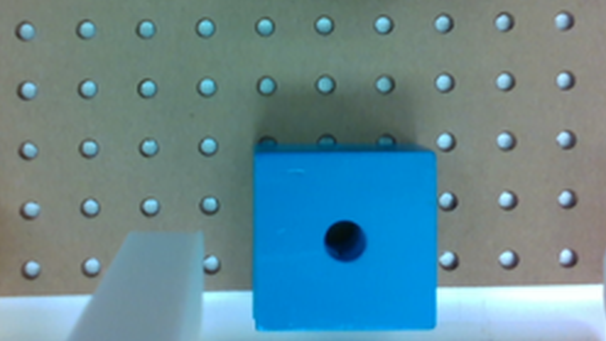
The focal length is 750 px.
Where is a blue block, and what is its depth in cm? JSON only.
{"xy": [344, 214], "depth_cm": 28.8}
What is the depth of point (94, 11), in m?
0.317
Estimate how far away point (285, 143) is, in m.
0.318
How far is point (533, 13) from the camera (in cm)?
32.0
